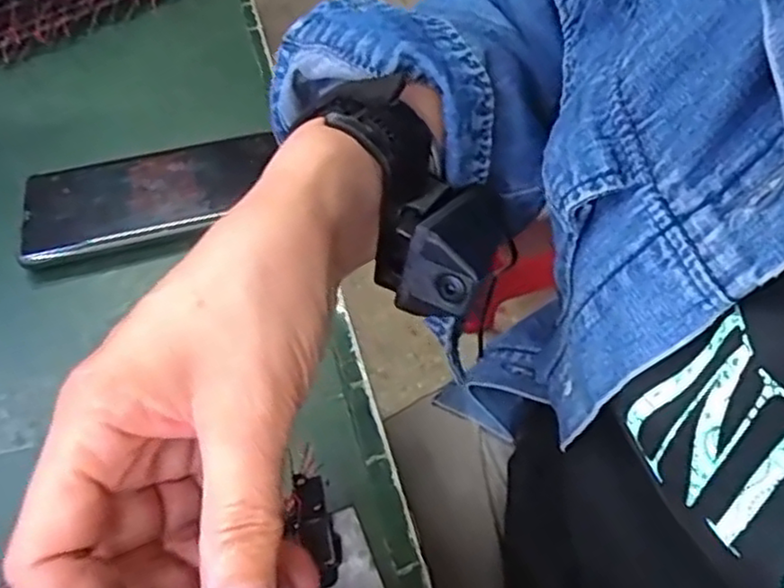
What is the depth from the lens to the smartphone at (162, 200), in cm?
43.5
